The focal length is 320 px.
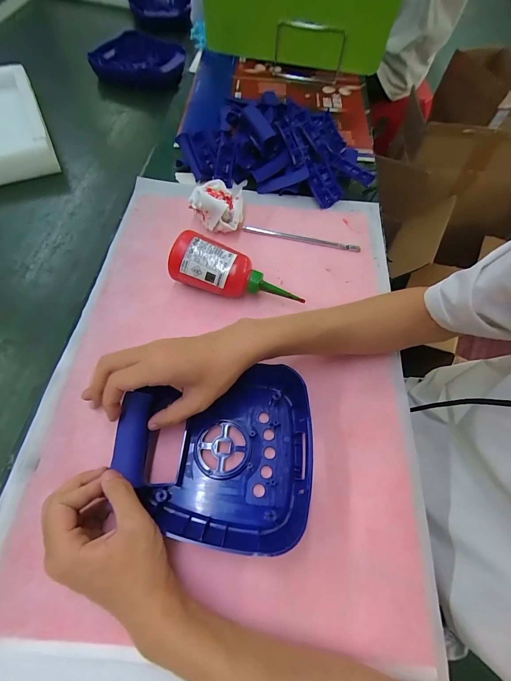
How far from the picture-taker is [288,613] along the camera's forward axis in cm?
25.9

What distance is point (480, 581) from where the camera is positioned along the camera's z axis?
0.28 meters

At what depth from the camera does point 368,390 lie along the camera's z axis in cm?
36.7

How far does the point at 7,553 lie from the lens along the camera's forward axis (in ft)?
0.89

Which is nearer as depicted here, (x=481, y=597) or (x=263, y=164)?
(x=481, y=597)

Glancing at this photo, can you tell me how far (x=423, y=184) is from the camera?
3.413ft

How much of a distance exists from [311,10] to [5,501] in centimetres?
91.6

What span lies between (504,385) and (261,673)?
0.30 metres

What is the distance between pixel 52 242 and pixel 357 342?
0.45m

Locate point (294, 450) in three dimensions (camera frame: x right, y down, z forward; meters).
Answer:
(0.040, 0.113, 0.323)

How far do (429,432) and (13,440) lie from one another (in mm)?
492

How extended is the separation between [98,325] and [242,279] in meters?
0.18

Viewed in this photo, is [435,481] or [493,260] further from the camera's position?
[435,481]

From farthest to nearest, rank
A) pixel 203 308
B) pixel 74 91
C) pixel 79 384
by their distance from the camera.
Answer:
pixel 74 91, pixel 203 308, pixel 79 384

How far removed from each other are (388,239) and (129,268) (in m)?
0.99

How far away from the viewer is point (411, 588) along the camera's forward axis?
0.28m

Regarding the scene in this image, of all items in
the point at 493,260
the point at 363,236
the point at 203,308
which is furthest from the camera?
the point at 363,236

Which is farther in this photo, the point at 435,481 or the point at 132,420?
the point at 435,481

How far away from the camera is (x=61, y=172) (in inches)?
20.92

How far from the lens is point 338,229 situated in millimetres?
502

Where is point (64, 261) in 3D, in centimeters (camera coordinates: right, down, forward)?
(-26.9, -11.1, 44.6)

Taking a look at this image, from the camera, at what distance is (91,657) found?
24.7 centimetres

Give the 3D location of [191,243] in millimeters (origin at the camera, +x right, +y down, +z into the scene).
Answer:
(-76, -115, 375)
